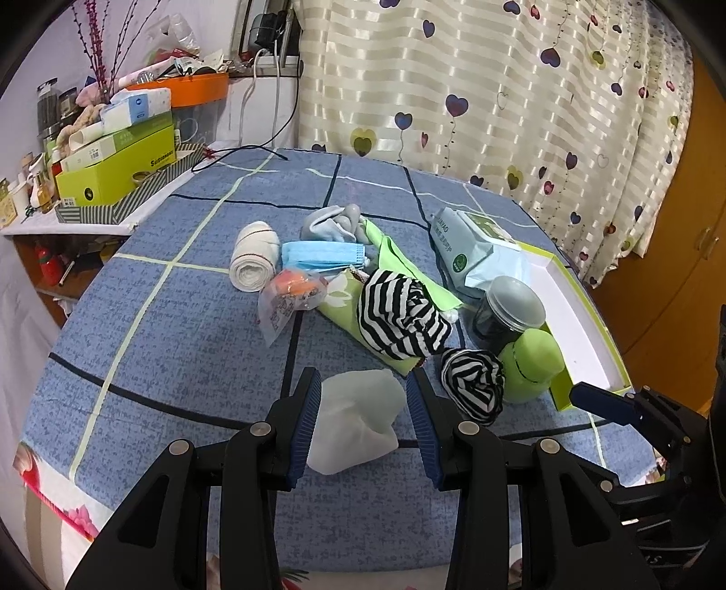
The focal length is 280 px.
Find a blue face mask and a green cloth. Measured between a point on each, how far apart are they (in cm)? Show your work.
Blue face mask: pixel (318, 257), depth: about 26.9 cm
Green cloth: pixel (391, 259), depth: about 26.0 cm
Gap in the image plane: about 7.1 cm
Depth gap = 26.9 - 26.0 = 0.9 cm
Total distance = sqrt(gap in the image plane^2 + depth gap^2) = sqrt(7.1^2 + 0.9^2) = 7.2 cm
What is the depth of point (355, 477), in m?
0.165
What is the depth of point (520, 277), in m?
0.297
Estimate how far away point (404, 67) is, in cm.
47.3
